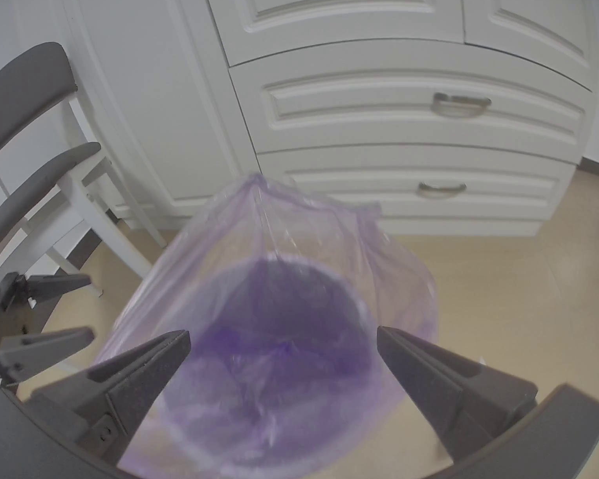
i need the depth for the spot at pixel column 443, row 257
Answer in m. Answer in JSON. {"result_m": 0.456}
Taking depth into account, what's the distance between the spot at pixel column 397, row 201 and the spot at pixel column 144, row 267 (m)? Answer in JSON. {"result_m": 0.530}
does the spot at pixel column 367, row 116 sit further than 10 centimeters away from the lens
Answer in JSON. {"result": true}
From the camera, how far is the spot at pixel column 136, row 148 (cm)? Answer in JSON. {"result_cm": 42.2}
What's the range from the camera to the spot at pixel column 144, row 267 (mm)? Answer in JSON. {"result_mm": 299}
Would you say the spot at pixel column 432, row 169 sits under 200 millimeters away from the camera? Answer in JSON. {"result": false}
